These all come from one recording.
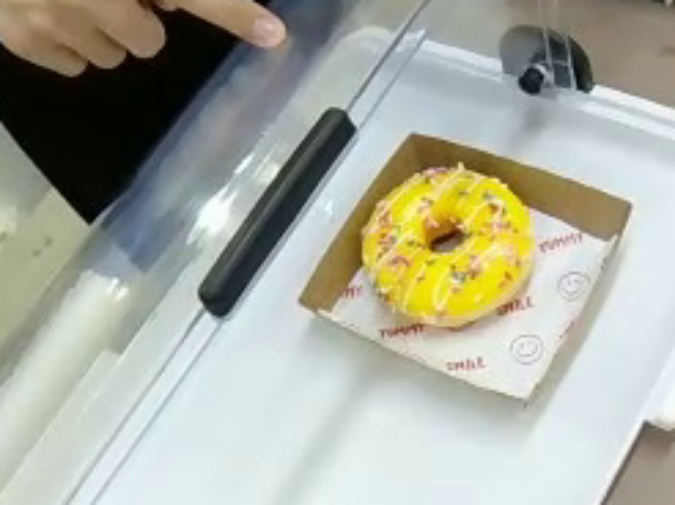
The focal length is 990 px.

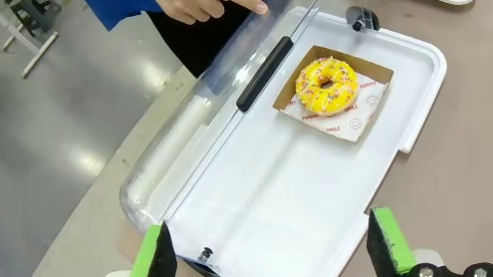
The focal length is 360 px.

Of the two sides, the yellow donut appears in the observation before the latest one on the right.
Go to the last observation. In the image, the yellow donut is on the right.
